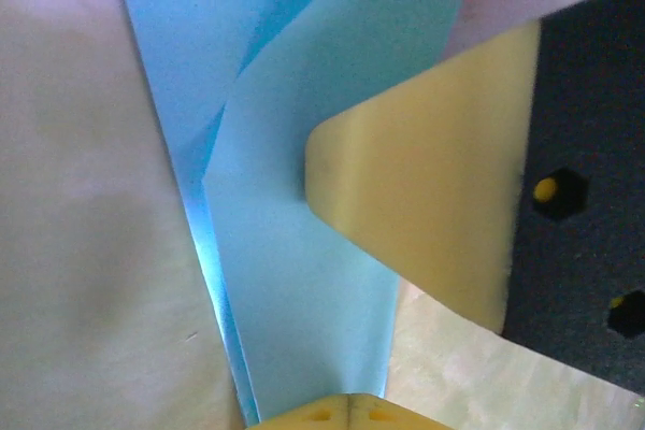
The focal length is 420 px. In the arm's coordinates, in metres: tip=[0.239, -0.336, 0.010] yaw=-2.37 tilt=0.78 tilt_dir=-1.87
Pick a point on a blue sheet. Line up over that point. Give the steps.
Blue sheet: at (283, 65)
Where the gripper would land: (348, 389)
Gap right in the image ≈ -0.018 m
Gap up in the image ≈ 0.065 m
Image right, in the arm's axes = (cos(yaw), sin(yaw)) = (cos(-2.37), sin(-2.37)) = (-0.717, -0.697)
Image up, in the arm's axes = (-sin(yaw), cos(yaw)) = (0.697, -0.717)
Move = gap right × image right + gap up × image up = -0.018 × (-0.717, -0.697) + 0.065 × (0.697, -0.717) = (0.058, -0.034) m
Target = tip + move = (0.239, -0.336) + (0.058, -0.034) = (0.297, -0.370) m
Length of the move = √(0.058² + (-0.034)²) = 0.067 m
Lined up already (within 0.02 m)? 0.067 ≥ 0.02, so no
